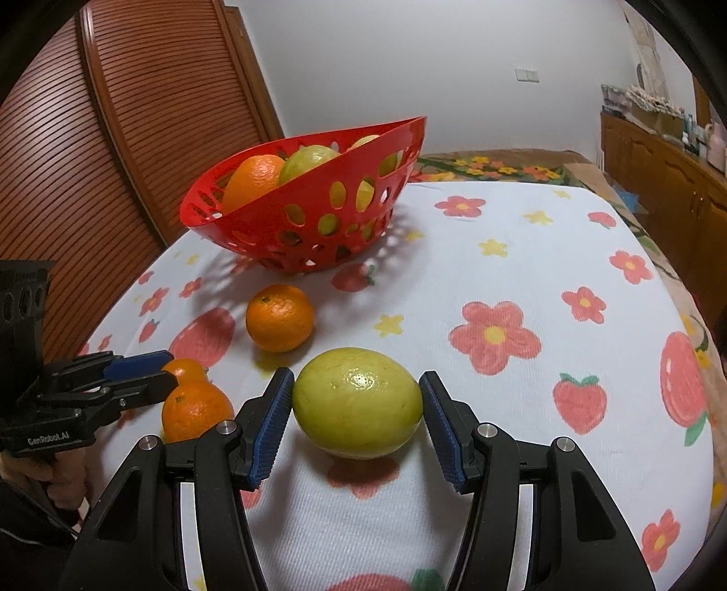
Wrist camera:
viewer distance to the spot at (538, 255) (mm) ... 188
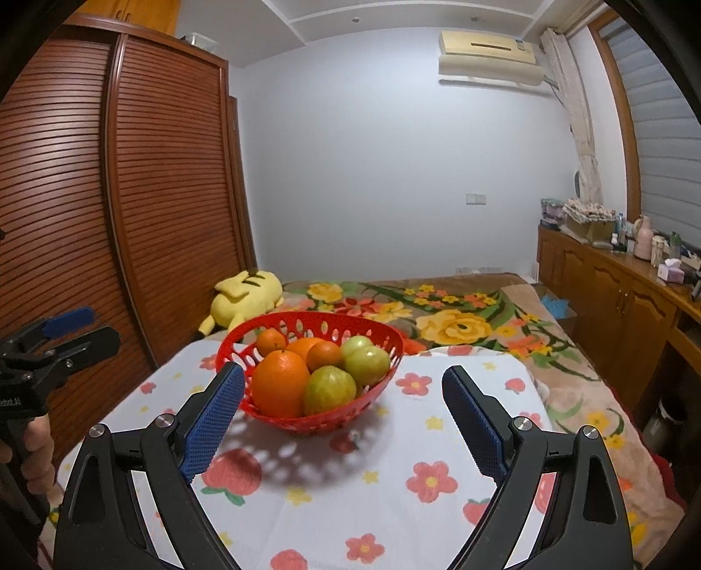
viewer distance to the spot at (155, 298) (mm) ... 810
